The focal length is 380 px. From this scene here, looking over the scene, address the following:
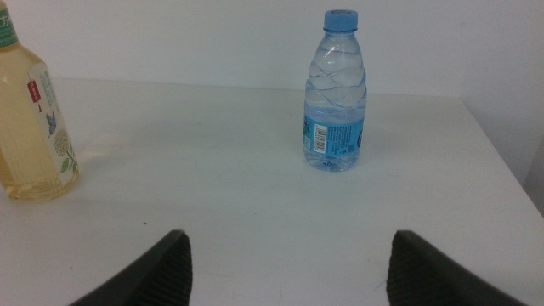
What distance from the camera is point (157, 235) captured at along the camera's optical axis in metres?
0.342

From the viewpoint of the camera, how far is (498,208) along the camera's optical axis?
0.369 m

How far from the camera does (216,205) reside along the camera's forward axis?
1.238ft

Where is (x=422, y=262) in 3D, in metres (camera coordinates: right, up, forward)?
(0.037, -0.027, 0.095)

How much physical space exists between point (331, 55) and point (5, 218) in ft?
1.135

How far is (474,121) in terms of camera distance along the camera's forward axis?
1.771 ft

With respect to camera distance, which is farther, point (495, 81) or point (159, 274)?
point (495, 81)

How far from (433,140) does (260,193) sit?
9.63 inches

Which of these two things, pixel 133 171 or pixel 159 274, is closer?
pixel 159 274

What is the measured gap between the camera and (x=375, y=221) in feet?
1.159

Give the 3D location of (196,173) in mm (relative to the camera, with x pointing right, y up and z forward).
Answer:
(-83, -24, 426)

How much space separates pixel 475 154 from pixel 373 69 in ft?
0.708

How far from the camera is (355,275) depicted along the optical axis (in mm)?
299

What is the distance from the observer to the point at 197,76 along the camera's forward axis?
65.6 centimetres

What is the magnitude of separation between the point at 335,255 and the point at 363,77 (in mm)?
177

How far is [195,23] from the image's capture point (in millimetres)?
609

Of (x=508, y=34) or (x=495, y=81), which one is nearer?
(x=508, y=34)
